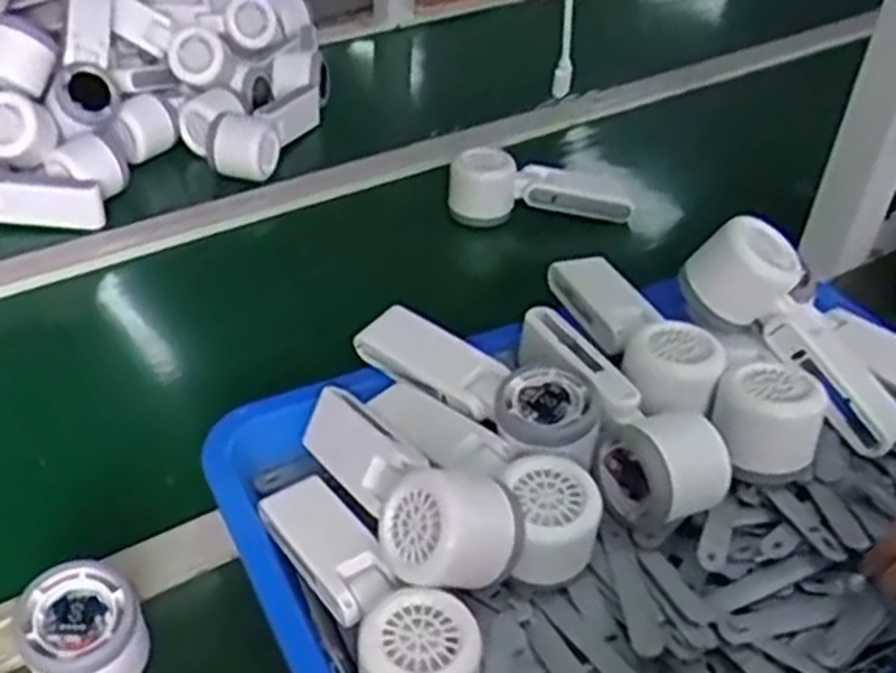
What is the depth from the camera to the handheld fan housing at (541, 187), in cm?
82.0
